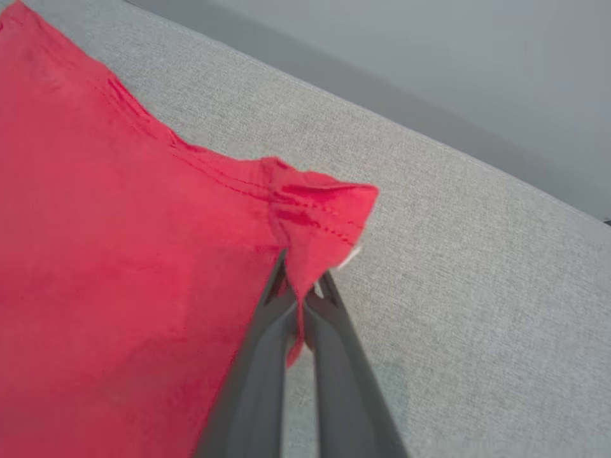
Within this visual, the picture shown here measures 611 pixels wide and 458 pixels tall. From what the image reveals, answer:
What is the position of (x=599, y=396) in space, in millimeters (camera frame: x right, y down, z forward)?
(201, 115, 215)

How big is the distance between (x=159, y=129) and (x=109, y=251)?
0.085 m

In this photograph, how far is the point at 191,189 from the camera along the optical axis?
0.193 m

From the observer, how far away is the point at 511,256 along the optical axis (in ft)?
0.741

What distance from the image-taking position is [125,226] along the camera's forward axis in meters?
0.182

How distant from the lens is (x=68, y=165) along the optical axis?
18.5cm

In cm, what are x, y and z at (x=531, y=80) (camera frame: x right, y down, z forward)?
(21.9, -14.4, 30.7)

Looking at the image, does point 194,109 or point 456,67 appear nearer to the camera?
point 194,109

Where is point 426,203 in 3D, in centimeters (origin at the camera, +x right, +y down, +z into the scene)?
(8.5, -1.8, 22.5)

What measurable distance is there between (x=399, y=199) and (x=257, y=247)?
0.105 meters

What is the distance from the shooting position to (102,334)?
16.5cm

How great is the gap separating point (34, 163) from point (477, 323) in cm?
30.0

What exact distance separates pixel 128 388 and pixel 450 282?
8.00 inches

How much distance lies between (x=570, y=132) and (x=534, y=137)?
35mm

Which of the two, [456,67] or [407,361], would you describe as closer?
[407,361]

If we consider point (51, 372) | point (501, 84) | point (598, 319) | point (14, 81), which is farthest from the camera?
point (501, 84)

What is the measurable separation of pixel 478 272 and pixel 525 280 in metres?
0.037

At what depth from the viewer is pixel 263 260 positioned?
0.617 ft

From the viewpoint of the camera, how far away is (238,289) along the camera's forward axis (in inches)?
7.13

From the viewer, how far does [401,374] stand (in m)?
0.194

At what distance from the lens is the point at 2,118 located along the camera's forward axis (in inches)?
7.28

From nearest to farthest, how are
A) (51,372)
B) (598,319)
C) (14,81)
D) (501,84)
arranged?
(51,372)
(14,81)
(598,319)
(501,84)

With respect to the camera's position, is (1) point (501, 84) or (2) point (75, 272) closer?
(2) point (75, 272)
